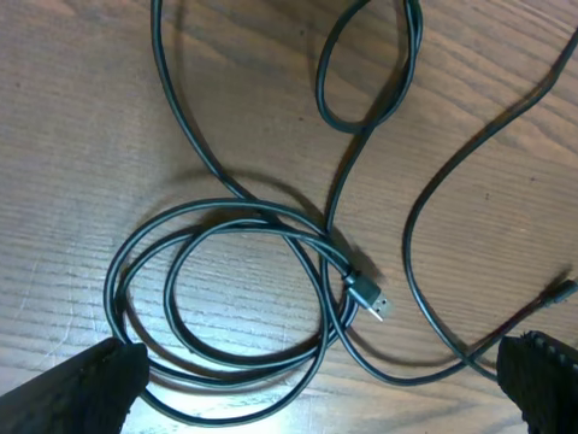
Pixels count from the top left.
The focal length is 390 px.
the coil at (223,300) forward distance from tips along the approach axis: 4.2 inches
the coil at (223,300) lateral offset from the fingertips: left: 2.2 inches
the plug at (370,295) left-right relation to gripper: right
end effector to the plug at (370,295) axial: 4.6 inches
